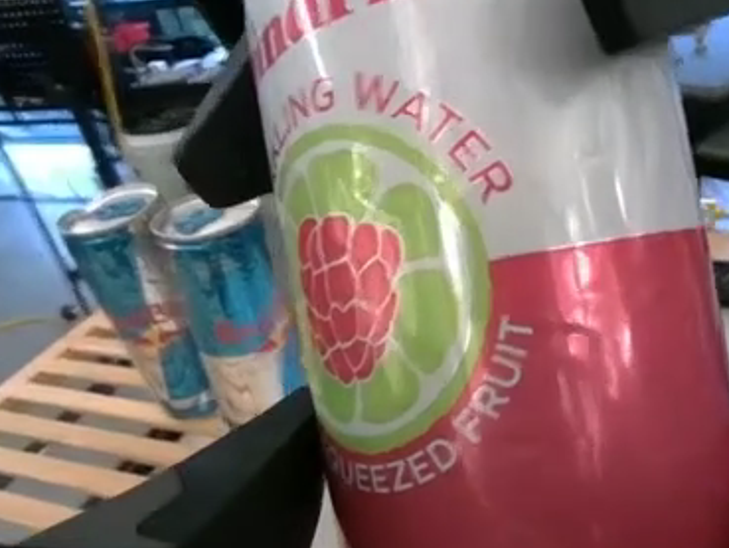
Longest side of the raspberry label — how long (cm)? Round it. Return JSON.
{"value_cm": 4}
